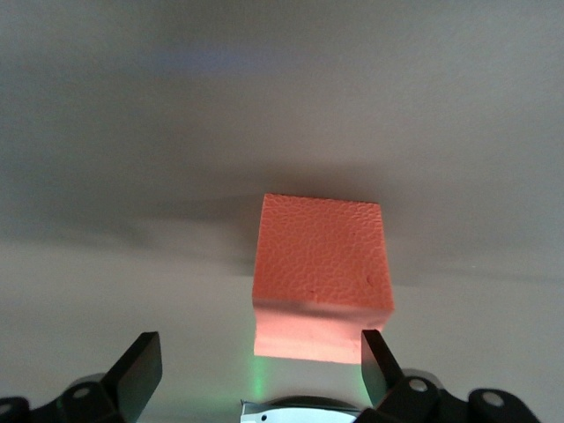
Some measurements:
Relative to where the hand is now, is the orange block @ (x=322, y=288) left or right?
right
